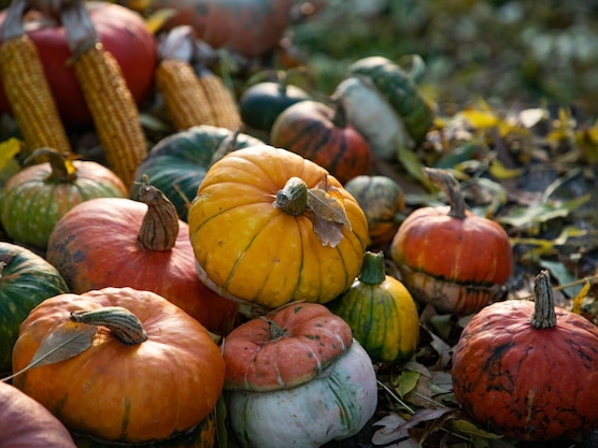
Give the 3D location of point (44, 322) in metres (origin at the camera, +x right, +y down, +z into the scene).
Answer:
(-0.74, 0.29, 2.21)

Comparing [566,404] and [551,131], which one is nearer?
[566,404]

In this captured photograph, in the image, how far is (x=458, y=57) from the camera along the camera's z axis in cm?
858

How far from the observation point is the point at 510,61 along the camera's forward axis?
8.43 m

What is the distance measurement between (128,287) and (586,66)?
7061mm

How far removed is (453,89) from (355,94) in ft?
12.0

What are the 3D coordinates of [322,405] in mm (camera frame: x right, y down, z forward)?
(72, 566, 2352)

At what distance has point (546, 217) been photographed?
13.3 feet

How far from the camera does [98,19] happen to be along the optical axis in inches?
182

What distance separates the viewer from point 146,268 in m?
2.76

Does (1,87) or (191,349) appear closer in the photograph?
(191,349)

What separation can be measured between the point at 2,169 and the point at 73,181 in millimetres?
696

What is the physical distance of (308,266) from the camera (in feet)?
8.61

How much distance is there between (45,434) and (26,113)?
2.57 meters

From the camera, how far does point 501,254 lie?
3.18m

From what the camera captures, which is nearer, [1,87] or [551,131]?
[1,87]

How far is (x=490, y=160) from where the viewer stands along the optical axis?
479 cm

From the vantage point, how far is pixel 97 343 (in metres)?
2.17

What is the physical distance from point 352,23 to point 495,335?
6.86 metres

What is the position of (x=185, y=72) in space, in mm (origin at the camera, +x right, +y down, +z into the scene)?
(-691, -924, 4602)

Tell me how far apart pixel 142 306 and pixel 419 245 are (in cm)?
129

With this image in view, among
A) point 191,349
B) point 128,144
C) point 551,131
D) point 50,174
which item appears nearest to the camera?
point 191,349

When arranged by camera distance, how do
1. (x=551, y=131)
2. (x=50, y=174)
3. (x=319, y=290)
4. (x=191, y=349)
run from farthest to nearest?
(x=551, y=131), (x=50, y=174), (x=319, y=290), (x=191, y=349)
